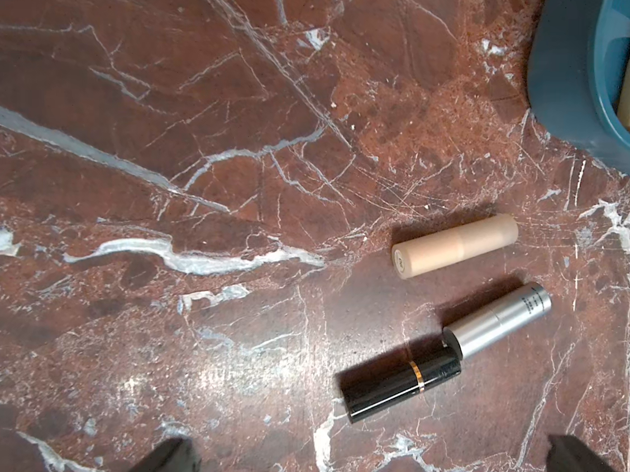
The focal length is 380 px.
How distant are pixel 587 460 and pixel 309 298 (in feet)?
0.54

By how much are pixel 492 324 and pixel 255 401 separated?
6.18 inches

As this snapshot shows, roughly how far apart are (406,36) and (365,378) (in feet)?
0.65

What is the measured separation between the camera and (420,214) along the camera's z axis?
0.23m

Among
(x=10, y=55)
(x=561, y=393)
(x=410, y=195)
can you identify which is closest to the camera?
(x=10, y=55)

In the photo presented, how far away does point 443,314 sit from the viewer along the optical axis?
0.25 m

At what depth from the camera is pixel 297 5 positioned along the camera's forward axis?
0.664 ft

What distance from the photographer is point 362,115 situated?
217 millimetres

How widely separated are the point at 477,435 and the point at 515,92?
0.768 ft

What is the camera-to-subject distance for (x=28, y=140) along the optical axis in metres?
0.19

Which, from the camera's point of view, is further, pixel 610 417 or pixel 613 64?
pixel 610 417

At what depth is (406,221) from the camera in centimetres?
23.2

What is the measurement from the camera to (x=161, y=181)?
0.20 meters

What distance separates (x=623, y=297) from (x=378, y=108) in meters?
0.26

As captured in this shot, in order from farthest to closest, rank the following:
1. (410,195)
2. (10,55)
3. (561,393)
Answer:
(561,393)
(410,195)
(10,55)

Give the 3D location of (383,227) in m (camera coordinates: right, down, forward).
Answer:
(0.044, -0.005, 0.229)

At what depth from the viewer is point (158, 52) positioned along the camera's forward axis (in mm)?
194

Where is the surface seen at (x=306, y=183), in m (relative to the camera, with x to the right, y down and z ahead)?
(-0.003, -0.028, 0.216)

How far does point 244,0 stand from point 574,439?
217 mm

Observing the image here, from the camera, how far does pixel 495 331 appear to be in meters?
0.23

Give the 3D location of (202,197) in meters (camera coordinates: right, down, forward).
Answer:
(-0.056, -0.018, 0.207)

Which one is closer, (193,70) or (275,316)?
(193,70)

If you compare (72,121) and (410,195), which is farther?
(410,195)
